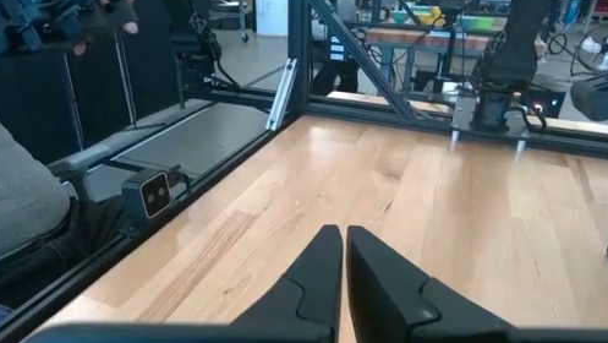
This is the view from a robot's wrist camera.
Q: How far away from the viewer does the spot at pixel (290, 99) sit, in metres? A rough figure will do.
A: 0.79
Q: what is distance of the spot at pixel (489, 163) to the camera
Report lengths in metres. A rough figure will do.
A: 0.61
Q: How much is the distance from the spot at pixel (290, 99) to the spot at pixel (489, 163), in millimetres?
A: 385
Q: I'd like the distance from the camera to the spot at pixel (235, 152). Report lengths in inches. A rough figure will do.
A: 24
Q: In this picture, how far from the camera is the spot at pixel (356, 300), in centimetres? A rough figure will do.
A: 9
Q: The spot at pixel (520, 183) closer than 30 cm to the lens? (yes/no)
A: No.
